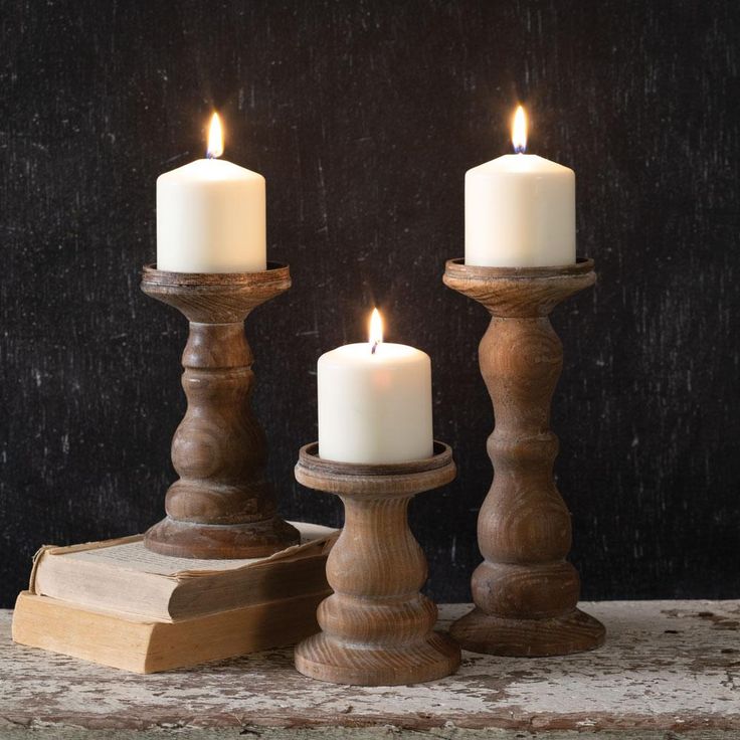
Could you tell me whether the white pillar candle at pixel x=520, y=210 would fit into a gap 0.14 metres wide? yes
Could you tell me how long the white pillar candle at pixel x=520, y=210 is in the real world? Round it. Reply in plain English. Somewhere around 0.1 metres.
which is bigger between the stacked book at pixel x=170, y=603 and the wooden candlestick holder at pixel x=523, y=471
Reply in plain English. It's the wooden candlestick holder.
